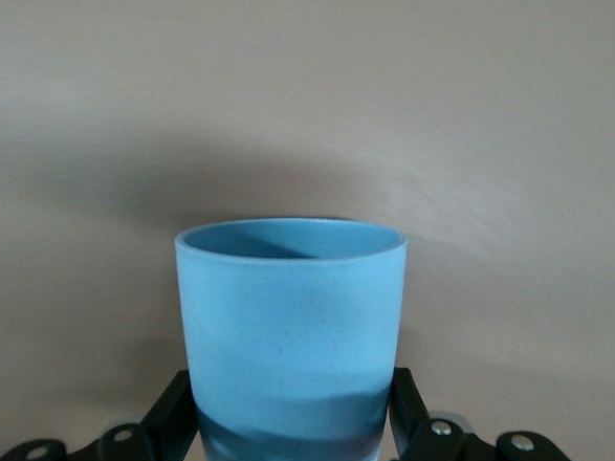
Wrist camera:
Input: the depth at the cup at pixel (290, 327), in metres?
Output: 0.106 metres
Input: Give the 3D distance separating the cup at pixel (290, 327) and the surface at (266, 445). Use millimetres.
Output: 38 millimetres
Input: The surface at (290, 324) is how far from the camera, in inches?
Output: 4.2 inches
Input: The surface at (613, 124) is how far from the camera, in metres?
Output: 0.163 metres
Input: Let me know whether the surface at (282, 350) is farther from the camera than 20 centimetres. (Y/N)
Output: N
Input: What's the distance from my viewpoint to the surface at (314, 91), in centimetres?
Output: 16.3 centimetres
